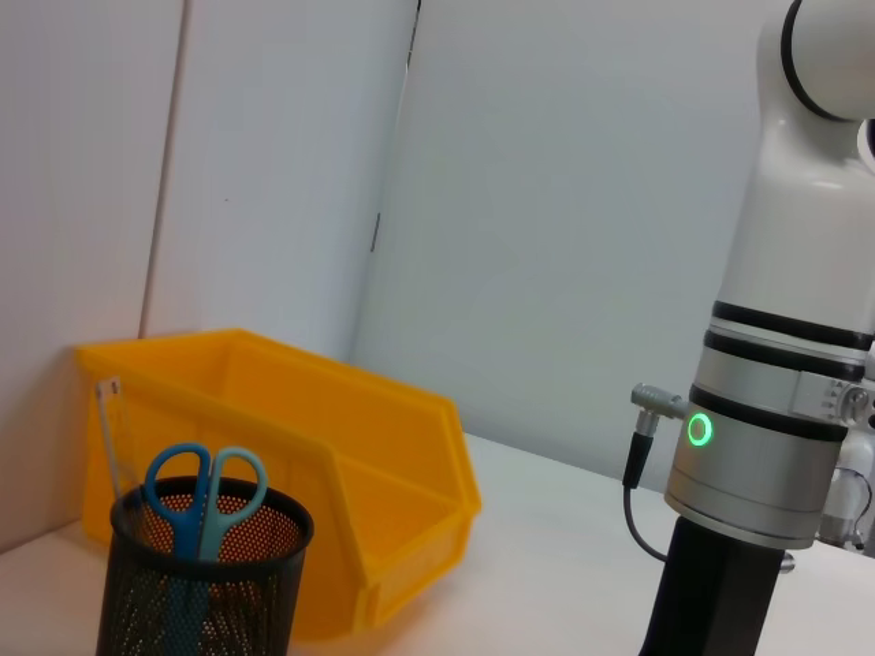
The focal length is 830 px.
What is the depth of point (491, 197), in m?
0.874
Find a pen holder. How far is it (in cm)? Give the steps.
Pixel: (207, 595)
Edges: (108, 571), (300, 573)
Size in pixels = sqrt((300 - 108)^2 + (573 - 571)^2) = 192 px
Physical size: about 7.6 cm
Depth = focal length * physical size / size in pixels = 830 * 7.6 / 192 = 32.9 cm
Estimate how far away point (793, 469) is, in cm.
33.6
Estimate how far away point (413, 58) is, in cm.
88.5
